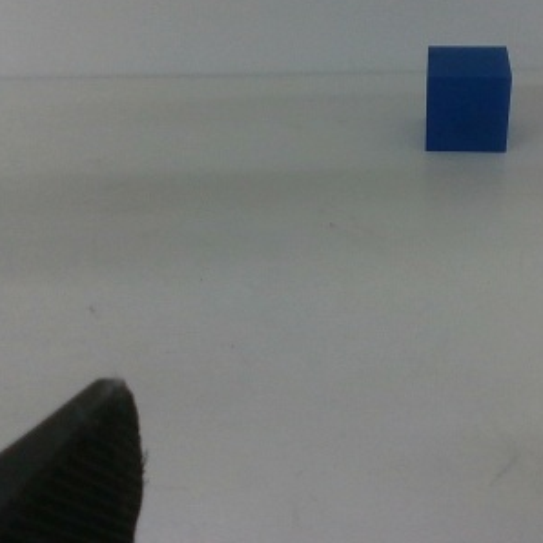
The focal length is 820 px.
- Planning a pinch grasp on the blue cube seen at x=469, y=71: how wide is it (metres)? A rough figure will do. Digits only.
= 0.05
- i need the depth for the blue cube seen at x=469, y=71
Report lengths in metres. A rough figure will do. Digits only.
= 0.49
